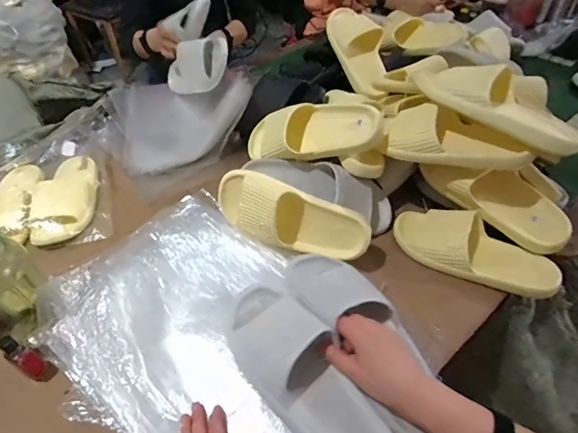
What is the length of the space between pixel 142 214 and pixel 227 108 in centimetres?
33.3

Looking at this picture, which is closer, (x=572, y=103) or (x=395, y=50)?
(x=395, y=50)

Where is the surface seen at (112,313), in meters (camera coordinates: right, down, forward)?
(-0.253, 0.138, 0.554)

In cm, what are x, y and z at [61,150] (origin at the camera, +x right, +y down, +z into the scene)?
(-50.4, -14.6, 85.2)

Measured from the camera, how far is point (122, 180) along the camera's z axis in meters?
0.849

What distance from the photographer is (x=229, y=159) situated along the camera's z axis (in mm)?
868

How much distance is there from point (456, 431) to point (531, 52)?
1235 mm

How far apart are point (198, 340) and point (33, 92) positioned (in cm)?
112.8

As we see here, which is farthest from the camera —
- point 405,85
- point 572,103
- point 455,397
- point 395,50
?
point 572,103

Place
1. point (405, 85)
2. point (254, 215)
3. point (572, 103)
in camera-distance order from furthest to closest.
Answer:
point (572, 103)
point (405, 85)
point (254, 215)

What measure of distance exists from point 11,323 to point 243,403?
0.377 m

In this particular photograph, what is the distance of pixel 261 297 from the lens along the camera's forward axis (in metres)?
0.580

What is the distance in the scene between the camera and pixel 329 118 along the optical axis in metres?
0.712

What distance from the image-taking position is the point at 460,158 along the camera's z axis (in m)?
0.653

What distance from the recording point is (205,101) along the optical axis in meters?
1.168

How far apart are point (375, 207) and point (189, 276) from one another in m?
0.359

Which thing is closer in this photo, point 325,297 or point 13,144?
point 325,297

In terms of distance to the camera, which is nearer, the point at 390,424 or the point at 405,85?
the point at 390,424

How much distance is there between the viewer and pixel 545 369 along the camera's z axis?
69.4cm

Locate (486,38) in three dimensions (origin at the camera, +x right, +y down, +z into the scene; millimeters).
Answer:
(509, -459, 1056)

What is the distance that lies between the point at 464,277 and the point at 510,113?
10.47 inches

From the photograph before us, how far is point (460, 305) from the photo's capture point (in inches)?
25.67

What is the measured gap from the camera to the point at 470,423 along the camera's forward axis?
44.8cm
